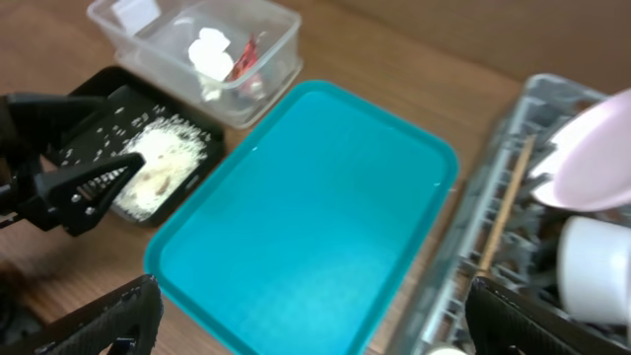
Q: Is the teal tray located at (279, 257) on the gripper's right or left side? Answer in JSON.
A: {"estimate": "left"}
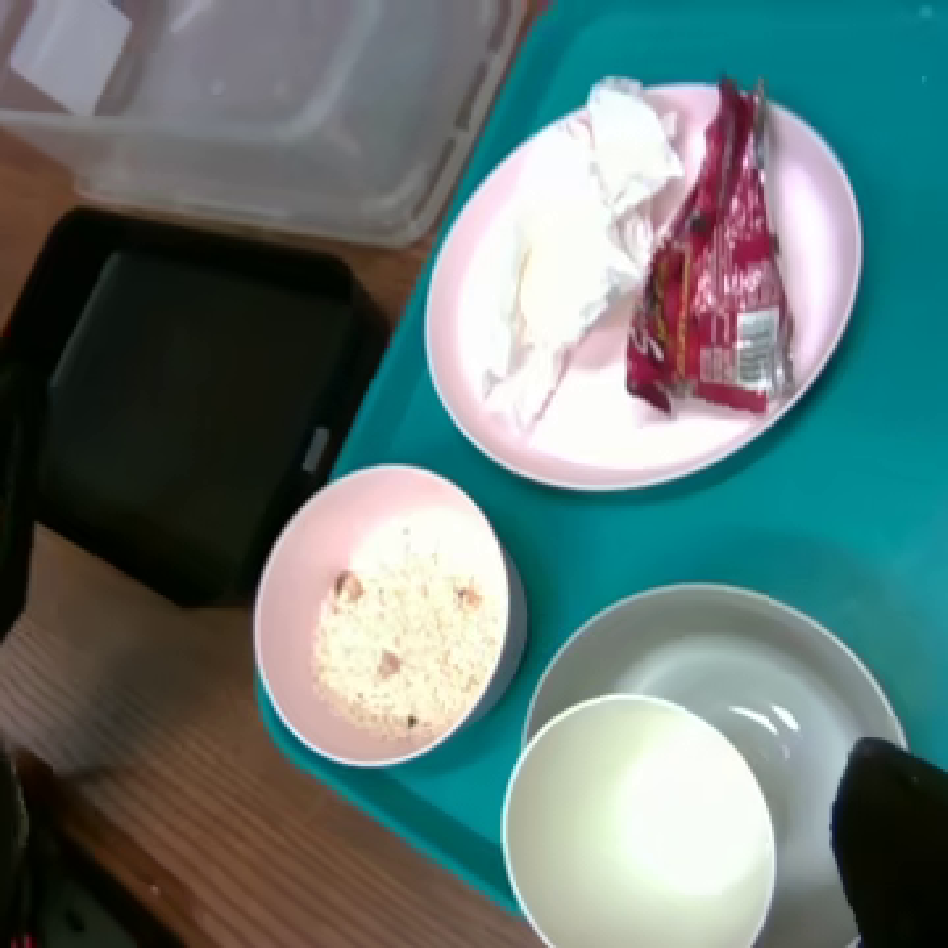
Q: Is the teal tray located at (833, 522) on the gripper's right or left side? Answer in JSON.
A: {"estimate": "right"}
